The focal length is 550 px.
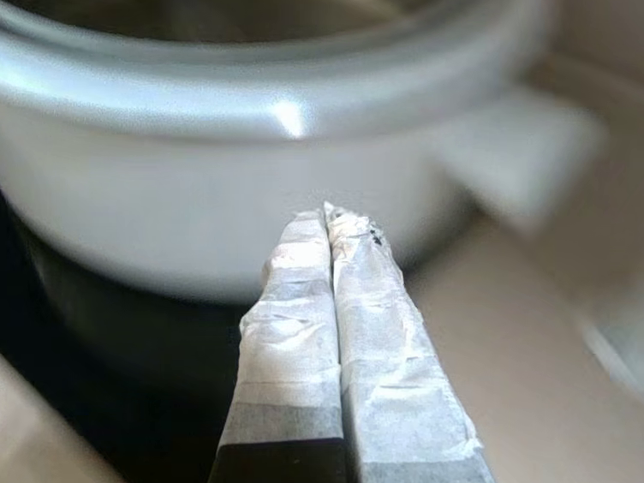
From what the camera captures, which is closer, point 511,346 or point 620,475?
point 620,475

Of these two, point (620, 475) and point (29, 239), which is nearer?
point (620, 475)

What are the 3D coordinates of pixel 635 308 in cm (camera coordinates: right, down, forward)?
(16.5, 3.6, 30.2)

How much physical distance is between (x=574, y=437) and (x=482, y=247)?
0.374 feet

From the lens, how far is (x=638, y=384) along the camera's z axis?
0.912 feet

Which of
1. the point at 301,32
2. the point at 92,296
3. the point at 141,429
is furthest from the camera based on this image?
the point at 301,32

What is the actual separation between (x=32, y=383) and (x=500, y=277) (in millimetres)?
248

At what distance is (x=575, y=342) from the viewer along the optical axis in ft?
0.957

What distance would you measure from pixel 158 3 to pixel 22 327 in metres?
0.267

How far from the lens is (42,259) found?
0.923ft

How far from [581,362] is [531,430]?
50 millimetres

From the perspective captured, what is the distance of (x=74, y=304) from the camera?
0.889 ft

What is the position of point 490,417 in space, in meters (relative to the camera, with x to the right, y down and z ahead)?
(0.078, 0.082, 0.261)

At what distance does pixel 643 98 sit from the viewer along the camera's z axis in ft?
1.314

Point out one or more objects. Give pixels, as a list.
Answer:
- side handle (515, 156)

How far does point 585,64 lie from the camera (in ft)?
1.370

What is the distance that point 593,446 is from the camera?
0.256 metres

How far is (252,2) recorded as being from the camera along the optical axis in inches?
16.76
